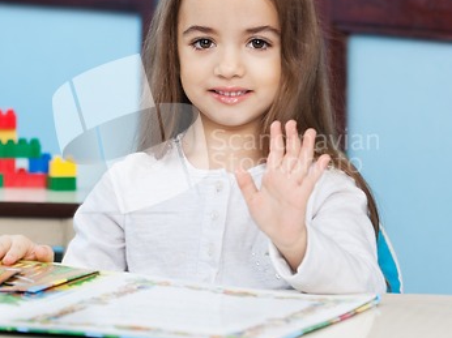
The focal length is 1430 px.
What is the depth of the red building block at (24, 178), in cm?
262.1
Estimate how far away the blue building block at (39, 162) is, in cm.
264.5
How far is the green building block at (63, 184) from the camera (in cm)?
257.4
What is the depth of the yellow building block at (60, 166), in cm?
256.8
